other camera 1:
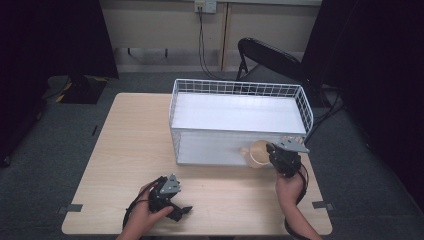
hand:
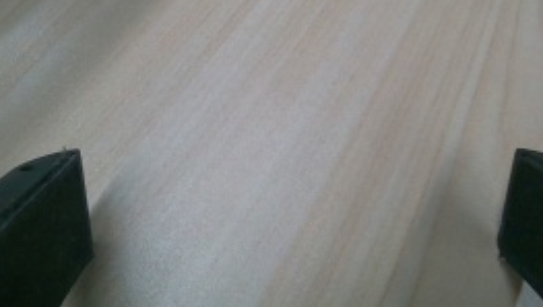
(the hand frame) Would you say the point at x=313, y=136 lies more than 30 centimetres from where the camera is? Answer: No
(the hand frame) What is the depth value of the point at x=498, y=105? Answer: Approximately 13.5 centimetres
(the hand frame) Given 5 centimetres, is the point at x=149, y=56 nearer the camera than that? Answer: No
